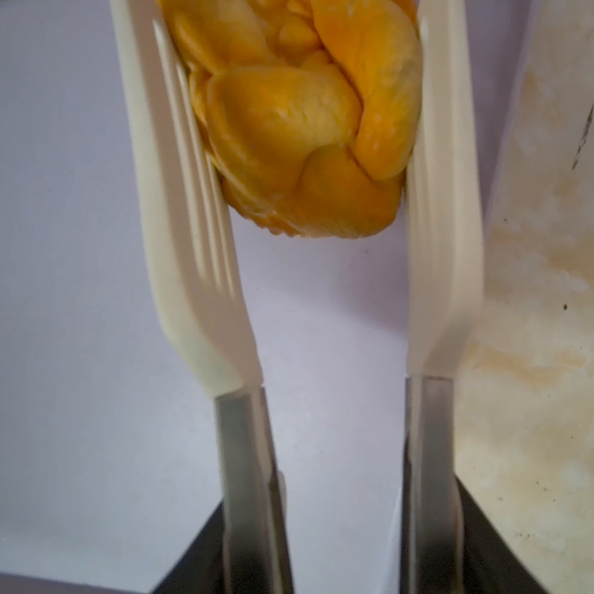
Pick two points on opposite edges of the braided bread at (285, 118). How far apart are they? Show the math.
Real size ≈ 4.8 cm
Edges: (197, 118), (418, 118)
Size in pixels = 418 - 197 = 221 px
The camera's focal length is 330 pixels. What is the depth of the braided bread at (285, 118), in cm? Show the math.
Depth = focal length * real size / size in pixels = 330 * 4.8 / 221 = 7.2 cm
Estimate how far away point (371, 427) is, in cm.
15.8
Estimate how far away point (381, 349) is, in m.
0.151
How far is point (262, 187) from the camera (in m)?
0.077
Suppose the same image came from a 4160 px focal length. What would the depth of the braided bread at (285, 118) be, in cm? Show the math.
Depth = focal length * real size / size in pixels = 4160 * 4.8 / 221 = 90.4 cm
